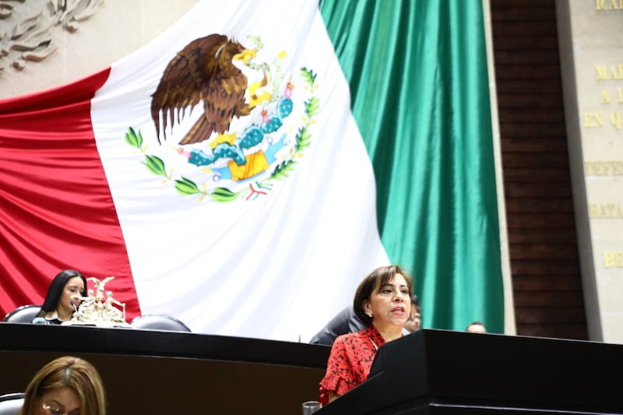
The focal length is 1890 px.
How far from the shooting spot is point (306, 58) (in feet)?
46.9

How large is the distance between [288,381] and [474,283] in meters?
5.74

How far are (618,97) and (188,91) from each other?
10.8 feet

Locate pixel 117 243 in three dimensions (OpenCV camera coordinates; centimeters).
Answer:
(-137, 25, 1334)

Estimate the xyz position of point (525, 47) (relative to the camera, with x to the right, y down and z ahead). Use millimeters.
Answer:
(1757, -1312, 15516)

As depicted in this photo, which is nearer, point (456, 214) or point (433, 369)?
point (433, 369)

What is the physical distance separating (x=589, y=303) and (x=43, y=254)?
4.21 meters

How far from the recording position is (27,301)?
1256 cm

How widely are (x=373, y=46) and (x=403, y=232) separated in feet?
4.93

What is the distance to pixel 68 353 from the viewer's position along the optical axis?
23.2 ft

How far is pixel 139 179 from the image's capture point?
13.7 meters

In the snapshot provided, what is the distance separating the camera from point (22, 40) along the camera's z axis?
555 inches

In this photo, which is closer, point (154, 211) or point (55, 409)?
point (55, 409)

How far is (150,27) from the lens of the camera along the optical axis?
14.7 metres

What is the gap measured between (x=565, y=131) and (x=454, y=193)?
1.69 m

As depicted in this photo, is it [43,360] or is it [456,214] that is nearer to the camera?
[43,360]

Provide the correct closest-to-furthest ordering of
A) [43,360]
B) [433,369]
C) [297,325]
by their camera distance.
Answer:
[433,369]
[43,360]
[297,325]

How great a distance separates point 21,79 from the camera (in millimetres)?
14070

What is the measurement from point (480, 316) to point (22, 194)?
3.33 metres

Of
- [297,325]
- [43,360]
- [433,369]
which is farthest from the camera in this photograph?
[297,325]

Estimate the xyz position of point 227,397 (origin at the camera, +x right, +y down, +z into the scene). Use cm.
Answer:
(-33, 75, 748)

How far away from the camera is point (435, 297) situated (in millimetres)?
13562

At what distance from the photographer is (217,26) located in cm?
1428
